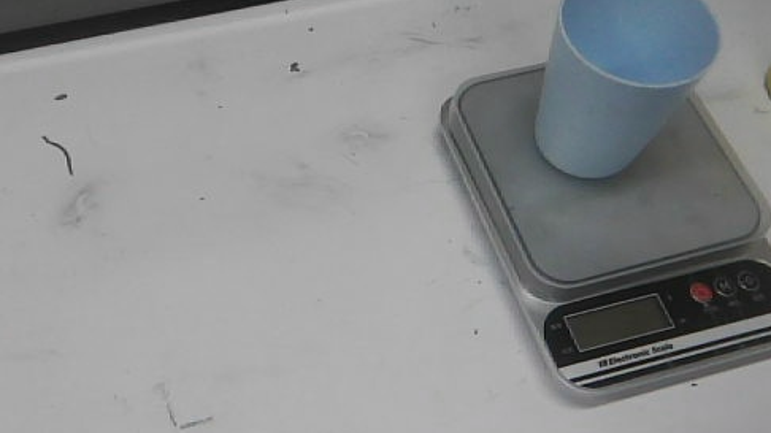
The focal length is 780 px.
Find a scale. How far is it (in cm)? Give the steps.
Location: (648, 276)
Opposite edges: (505, 269), (740, 164)
Span in pixels = √((740 − 505)² + (269 − 164)²) = 257 px
Actual span ≈ 14.7 cm
Depth = focal length × actual span ÷ span in pixels = 780 × 14.7 ÷ 257 = 44.6 cm
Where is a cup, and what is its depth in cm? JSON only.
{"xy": [633, 46], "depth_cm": 40.0}
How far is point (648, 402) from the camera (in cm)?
40.7
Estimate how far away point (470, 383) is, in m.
0.408
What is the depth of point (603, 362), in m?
0.394
